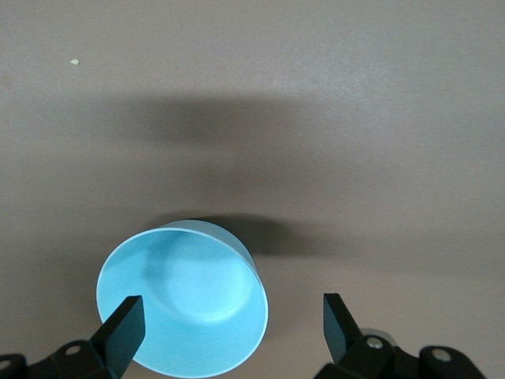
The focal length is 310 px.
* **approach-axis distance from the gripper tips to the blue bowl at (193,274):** 0.09 m
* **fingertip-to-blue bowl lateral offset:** left 0.04 m
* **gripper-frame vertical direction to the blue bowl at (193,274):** down
